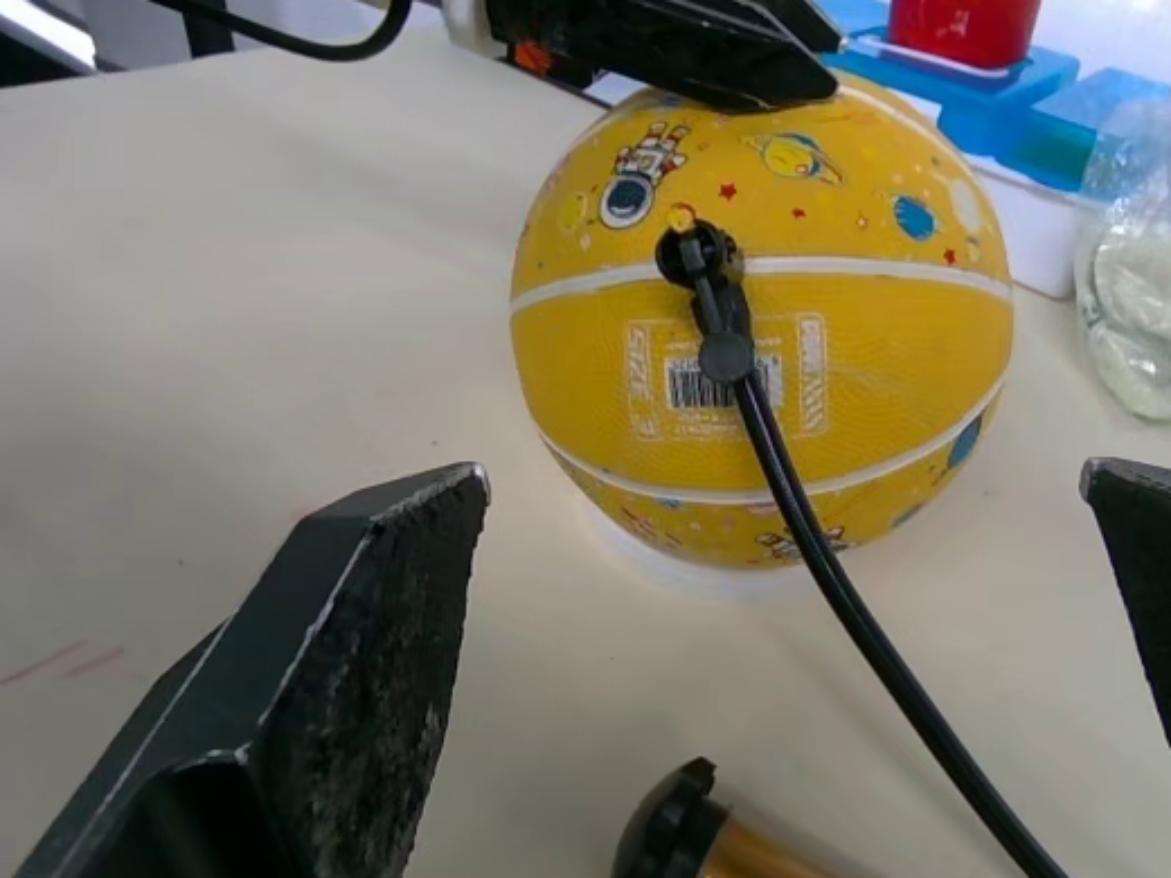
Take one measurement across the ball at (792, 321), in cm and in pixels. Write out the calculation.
True size ~ 15.3 cm
Edge pixels: (515, 344), (1009, 304)
Size in pixels = sqrt((1009 - 515)**2 + (344 - 304)**2) = 496 px
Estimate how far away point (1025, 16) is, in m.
0.563
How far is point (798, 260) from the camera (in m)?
0.234
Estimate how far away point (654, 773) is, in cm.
25.9
